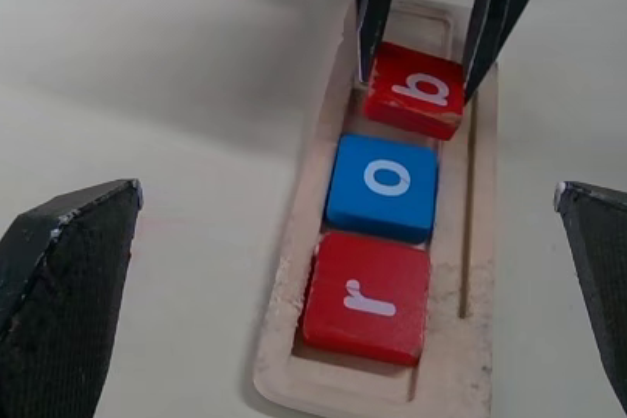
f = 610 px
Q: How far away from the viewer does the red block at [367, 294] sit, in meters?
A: 0.159 meters
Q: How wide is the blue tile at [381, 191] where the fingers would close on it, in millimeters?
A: 31 millimeters
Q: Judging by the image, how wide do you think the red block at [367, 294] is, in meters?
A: 0.030 meters
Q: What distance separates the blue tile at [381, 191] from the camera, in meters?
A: 0.181 meters
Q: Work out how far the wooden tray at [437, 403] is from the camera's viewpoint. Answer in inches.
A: 5.7 inches
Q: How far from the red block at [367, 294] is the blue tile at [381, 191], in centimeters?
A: 3.5 centimeters
